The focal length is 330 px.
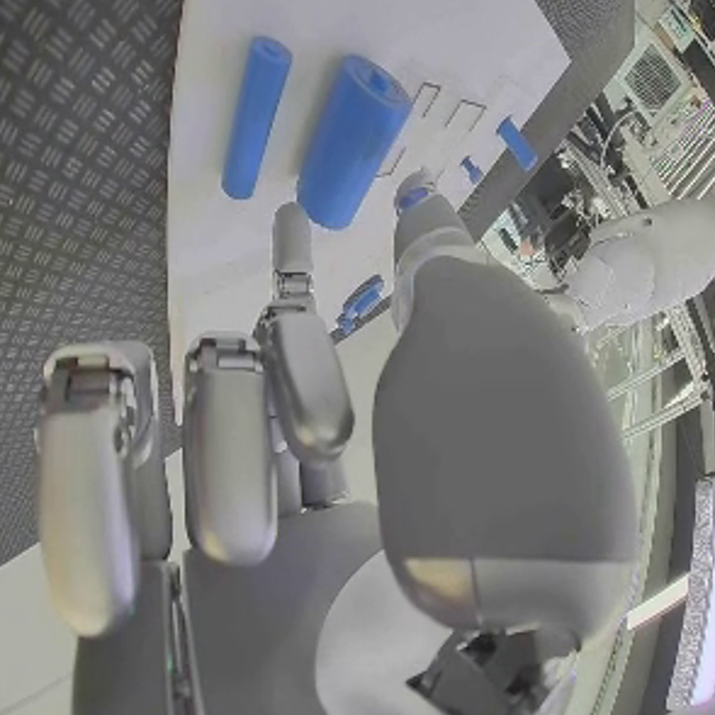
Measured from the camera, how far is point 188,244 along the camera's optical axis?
0.138 m

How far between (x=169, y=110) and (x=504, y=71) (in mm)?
229

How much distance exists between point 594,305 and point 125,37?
505 mm

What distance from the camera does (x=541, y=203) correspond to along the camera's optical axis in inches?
62.95

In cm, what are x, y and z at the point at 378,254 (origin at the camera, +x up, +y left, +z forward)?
(8.7, -2.2, 34.0)

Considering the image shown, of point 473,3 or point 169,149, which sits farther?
point 473,3

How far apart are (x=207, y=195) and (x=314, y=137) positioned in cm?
5.1

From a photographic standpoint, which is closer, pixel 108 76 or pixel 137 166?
pixel 108 76

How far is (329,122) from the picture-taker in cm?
11.9

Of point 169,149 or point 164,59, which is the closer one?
point 164,59

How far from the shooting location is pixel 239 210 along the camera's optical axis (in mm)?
145

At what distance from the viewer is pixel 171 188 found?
10.8cm

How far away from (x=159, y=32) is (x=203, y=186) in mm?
57

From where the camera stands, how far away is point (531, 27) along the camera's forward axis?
0.545ft

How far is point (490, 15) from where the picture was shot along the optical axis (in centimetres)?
13.5

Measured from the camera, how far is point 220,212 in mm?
137

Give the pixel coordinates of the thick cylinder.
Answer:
(353, 139)

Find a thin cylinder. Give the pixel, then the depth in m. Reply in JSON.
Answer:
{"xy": [254, 117], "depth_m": 0.091}

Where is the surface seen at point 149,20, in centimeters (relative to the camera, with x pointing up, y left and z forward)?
(7.3, 5.8, 5.9)
